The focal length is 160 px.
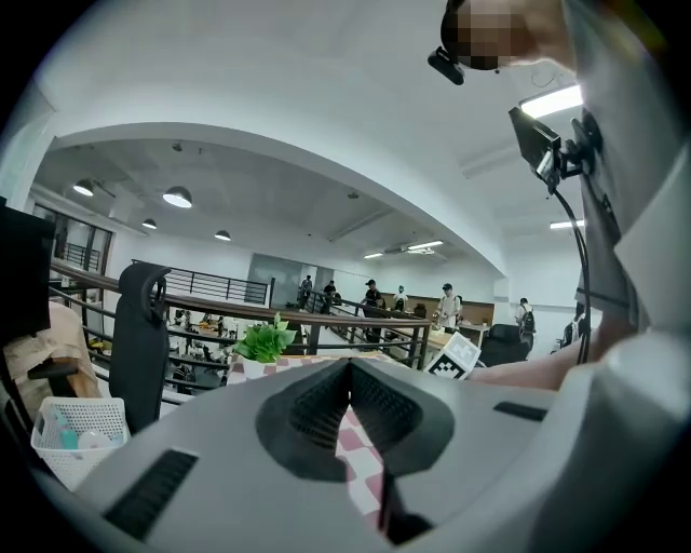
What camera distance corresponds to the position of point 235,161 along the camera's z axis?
7.939 feet

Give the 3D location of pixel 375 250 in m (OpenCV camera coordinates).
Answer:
(1.068, -0.999, 5.764)

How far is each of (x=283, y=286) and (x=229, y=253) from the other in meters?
2.21

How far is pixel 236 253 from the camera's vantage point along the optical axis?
4.93 metres

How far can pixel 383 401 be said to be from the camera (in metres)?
0.07

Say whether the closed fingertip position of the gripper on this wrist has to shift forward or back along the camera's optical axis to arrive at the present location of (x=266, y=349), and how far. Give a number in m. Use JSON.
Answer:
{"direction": "forward", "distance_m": 0.442}

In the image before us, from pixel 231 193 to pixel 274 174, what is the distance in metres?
1.60

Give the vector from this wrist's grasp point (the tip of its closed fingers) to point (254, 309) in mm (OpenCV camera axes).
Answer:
(-585, 148, 832)

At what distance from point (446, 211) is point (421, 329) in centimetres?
153.8

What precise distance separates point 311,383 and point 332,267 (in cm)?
556.0

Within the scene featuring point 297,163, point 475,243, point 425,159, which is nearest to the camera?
point 297,163

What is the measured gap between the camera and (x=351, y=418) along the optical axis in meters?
0.46

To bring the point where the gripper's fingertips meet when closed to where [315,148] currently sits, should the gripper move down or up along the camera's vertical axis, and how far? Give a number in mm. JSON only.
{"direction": "up", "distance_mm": 1036}

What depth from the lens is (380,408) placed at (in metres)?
0.07

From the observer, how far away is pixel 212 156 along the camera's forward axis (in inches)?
84.94

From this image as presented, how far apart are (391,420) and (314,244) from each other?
5.64 meters

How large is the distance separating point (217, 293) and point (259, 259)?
1.94 metres

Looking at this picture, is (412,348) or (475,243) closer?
(412,348)

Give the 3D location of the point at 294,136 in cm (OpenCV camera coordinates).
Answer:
(-38.4, -105.6, 96.1)

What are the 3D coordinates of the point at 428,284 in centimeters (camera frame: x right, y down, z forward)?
(275.1, 23.2, 508.4)

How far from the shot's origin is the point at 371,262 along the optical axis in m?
5.78

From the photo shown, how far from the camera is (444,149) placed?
1.91 m

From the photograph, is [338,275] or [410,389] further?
[338,275]

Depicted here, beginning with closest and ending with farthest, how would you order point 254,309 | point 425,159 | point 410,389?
point 410,389 → point 254,309 → point 425,159

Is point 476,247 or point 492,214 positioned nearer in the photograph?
point 476,247

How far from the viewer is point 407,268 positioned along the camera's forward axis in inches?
213.79

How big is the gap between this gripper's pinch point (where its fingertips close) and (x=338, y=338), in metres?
3.79
